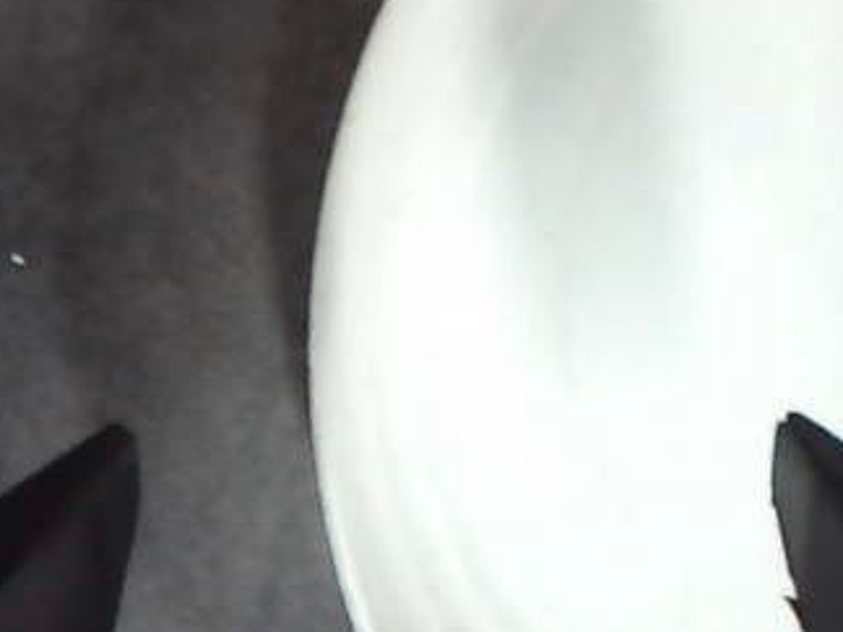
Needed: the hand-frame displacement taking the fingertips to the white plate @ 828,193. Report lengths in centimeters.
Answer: 5.8 centimeters right; 0.1 centimeters up; 7.2 centimeters forward
